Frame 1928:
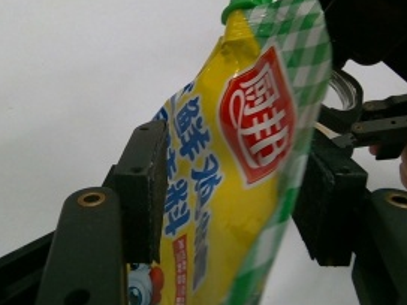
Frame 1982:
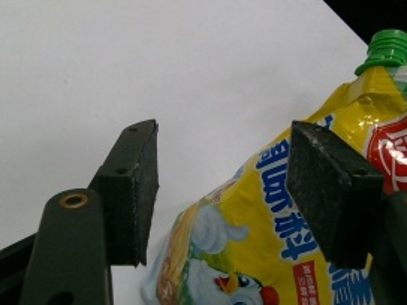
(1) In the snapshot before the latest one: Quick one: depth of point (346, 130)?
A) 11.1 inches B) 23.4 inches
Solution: A
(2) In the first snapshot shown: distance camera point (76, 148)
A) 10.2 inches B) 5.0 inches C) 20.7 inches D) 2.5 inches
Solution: A
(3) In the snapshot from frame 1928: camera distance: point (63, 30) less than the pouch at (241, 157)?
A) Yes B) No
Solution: B
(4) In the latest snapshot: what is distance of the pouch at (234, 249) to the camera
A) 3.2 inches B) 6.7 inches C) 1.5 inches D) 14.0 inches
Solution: B
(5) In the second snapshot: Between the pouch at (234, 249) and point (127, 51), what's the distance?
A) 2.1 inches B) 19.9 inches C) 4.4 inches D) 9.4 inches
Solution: D
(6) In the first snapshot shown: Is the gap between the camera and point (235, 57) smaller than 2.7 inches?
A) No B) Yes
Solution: A
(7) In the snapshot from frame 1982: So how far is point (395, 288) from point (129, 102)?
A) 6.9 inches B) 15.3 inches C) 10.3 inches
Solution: C
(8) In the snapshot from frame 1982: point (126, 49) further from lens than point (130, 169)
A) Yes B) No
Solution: A
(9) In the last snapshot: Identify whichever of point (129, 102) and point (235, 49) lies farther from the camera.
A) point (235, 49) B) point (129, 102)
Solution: A
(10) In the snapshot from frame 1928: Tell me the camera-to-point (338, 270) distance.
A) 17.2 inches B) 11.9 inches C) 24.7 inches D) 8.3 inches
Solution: B
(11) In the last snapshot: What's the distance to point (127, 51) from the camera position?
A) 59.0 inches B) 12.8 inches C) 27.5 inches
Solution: B
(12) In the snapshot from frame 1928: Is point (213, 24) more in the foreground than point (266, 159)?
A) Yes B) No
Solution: B
